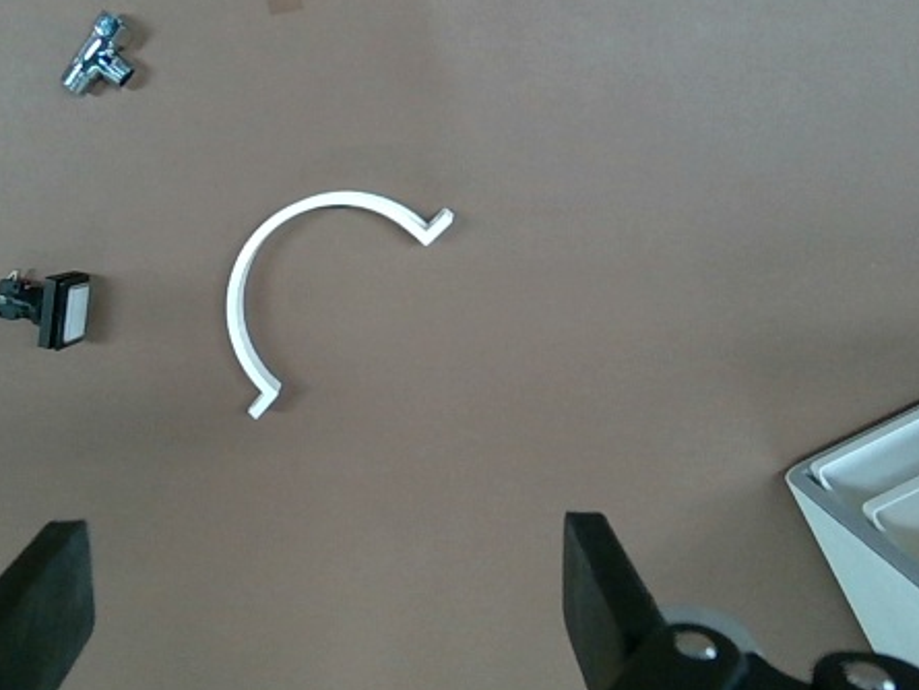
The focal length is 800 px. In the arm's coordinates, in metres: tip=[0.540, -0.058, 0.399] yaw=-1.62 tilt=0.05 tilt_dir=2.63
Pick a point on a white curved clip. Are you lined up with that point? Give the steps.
White curved clip: pixel (345, 199)
Going straight down, the gripper lands at: (380, 242)
Gap right in the image ~ -0.023 m
Gap up in the image ~ 0.031 m
Image right, in the arm's axes = (cos(yaw), sin(yaw)) = (cos(-1.62), sin(-1.62)) = (-0.049, -0.999)
Image up, in the arm's axes = (-sin(yaw), cos(yaw)) = (0.999, -0.049)
Move = gap right * image right + gap up * image up = -0.023 * (-0.049, -0.999) + 0.031 * (0.999, -0.049) = (0.032, 0.021) m
New position = tip + move = (0.540, -0.058) + (0.032, 0.021) = (0.572, -0.037) m
Length of the move = sqrt(0.032**2 + 0.021**2) = 0.038 m
Lined up (within 0.02 m)? 0.038 >= 0.02, so no
